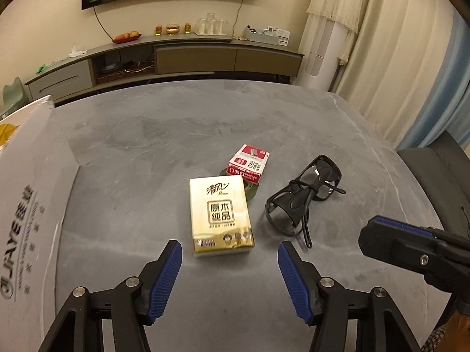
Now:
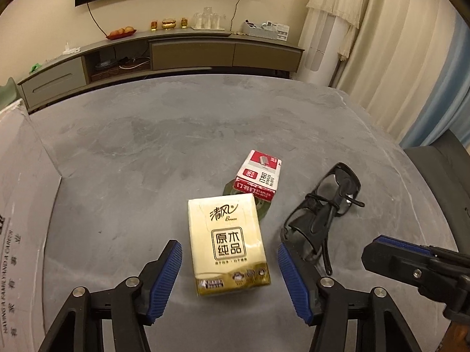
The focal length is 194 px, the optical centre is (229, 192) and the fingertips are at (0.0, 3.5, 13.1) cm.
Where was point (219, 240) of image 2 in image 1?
[213, 209]
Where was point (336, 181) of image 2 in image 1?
[316, 170]
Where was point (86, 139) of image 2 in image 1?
[101, 134]
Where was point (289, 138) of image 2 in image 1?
[280, 136]
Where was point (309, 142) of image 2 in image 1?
[298, 139]
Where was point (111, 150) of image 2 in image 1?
[124, 144]
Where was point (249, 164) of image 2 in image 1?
[240, 154]
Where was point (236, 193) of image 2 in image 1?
[228, 175]
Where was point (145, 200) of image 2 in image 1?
[153, 184]
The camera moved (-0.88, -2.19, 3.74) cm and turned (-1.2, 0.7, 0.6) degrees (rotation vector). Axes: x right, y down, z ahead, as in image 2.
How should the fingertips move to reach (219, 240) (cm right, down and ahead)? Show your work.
In image 1: (213, 209)
Lens distortion: small
Corrected for the turn = (213, 209) rotated by (1.2, -0.7, -0.6) degrees = (211, 205)
Parallax in y = 205 − 240 = -35 px
Pixels from centre = 205 − 192 = 13 px
Depth = (focal length × move down − pixels from centre × move ahead) ÷ parallax = (194 × (-2.19) − 13 × 3.74) ÷ (-35) = (-424.86 − 48.62) ÷ (-35) = -473.48 ÷ (-35) = 13.5 cm
Right of the camera = (x − centre x) × depth ÷ focal length = (219 − 229) × 13.5 ÷ 194 = -0.7 cm
Down from the camera = (y − centre y) × depth ÷ focal length = (240 − 192) × 13.5 ÷ 194 = 3.3 cm
Offset = (right, down, depth) − fingertips = (-0.7, 3.3, 13.5) − (0.0, 3.5, 13.1) = (-0.7, -0.2, 0.4) cm
Between the fingers? yes
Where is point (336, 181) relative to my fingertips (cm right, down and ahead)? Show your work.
In image 1: (316, 170)
Lens distortion: too large to triangulate
Estimated depth ≈ 19.5 cm
Right of the camera ≈ 12.1 cm
Down from the camera ≈ -1.2 cm
Offset = (right, down, depth) − fingertips = (12.1, -1.2, 19.5) − (0.0, 3.5, 13.1) = (12.1, -4.7, 6.4) cm
Between the fingers? no
